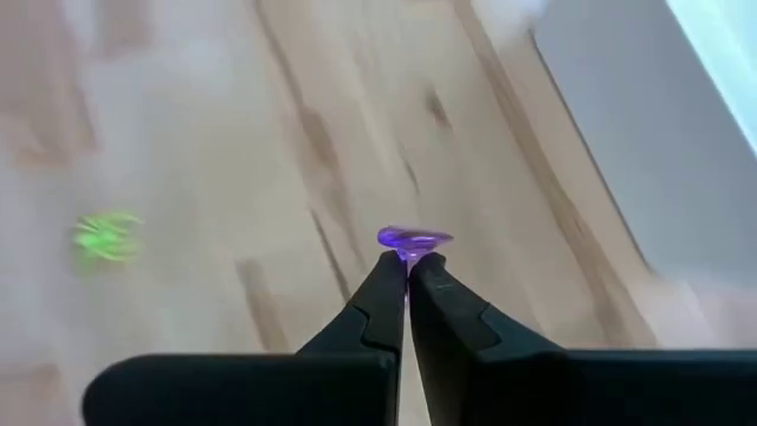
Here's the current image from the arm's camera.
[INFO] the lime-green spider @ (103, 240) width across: 1.0 inches
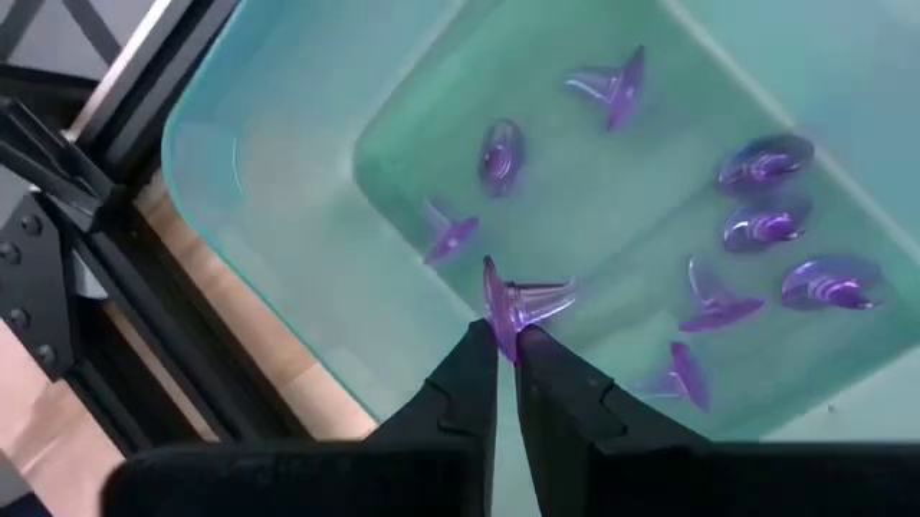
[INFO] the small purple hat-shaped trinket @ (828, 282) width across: 0.6 inches
